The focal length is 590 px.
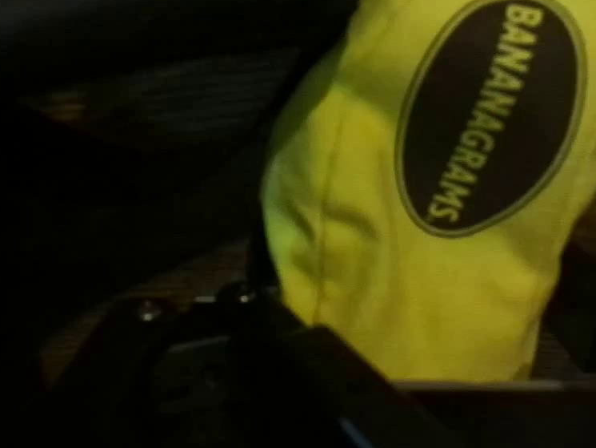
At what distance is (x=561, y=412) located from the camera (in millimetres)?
92

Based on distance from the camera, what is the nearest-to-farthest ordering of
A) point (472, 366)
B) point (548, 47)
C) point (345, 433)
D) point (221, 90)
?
point (345, 433), point (548, 47), point (472, 366), point (221, 90)

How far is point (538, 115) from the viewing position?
4.48 inches

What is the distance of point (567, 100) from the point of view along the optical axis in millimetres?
113

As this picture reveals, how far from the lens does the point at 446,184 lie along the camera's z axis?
120 mm

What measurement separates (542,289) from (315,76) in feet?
0.227

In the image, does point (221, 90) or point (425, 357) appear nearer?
point (425, 357)

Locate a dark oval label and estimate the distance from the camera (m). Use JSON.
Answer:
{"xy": [495, 78], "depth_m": 0.112}

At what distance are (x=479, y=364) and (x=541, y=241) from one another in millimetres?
30

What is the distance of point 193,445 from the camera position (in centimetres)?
20.0

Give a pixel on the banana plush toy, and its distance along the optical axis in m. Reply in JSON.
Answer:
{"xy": [471, 150], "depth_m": 0.117}

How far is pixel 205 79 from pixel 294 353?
0.094 metres

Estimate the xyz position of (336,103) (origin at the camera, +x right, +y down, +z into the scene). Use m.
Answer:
(0.008, -0.024, 0.118)

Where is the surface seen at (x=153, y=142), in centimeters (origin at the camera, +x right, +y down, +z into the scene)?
(-4.2, -2.4, 16.9)

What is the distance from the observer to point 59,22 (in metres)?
0.078

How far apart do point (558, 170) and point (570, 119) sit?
0.035 feet

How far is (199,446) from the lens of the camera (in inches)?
7.88

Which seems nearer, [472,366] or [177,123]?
[472,366]

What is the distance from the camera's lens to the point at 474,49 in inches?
4.38
